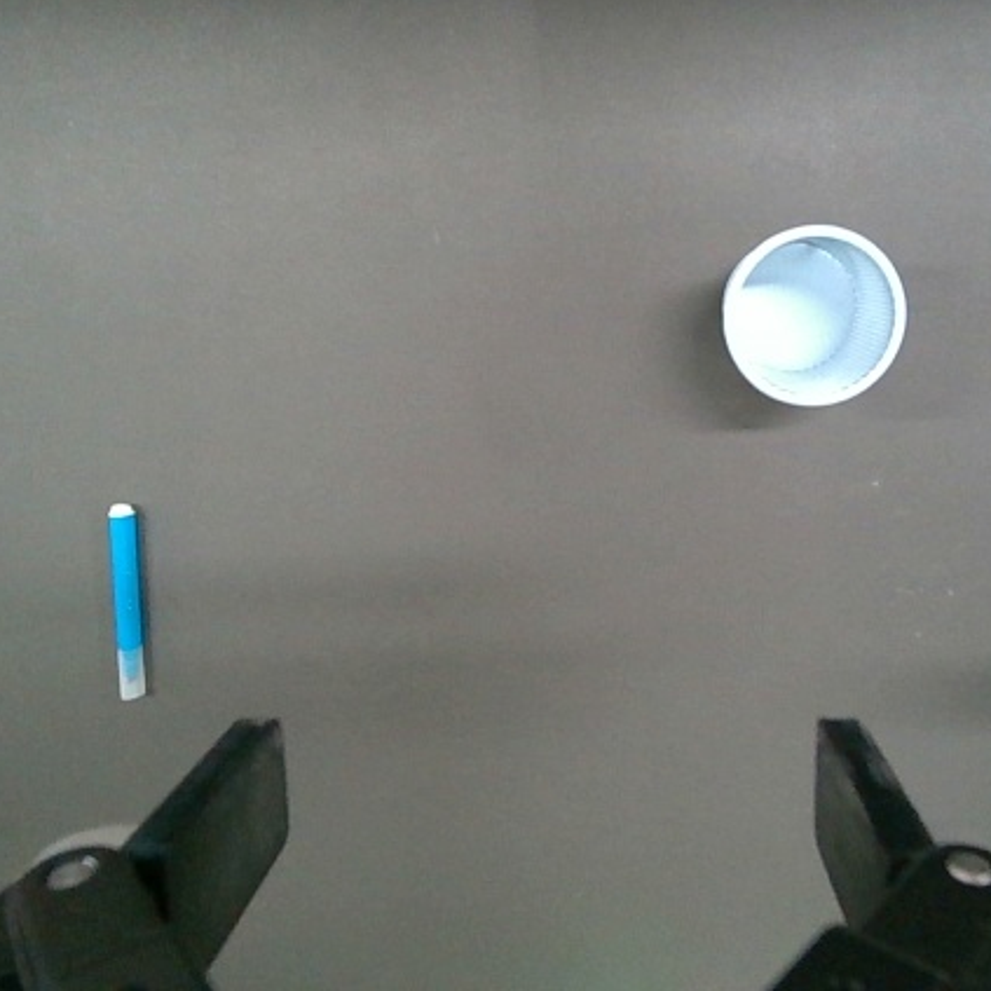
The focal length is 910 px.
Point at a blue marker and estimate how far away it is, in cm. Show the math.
Location: (120, 521)
Edges: (121, 504), (132, 698)
Size in pixels = √((132 - 121)² + (698 - 504)²) = 194 px
Real size ≈ 13.6 cm
Distance from the camera = focal length · real size / size in pixels = 910 · 13.6 / 194 = 63.8 cm
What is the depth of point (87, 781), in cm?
62.8
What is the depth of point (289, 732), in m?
0.613
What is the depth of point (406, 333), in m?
0.568
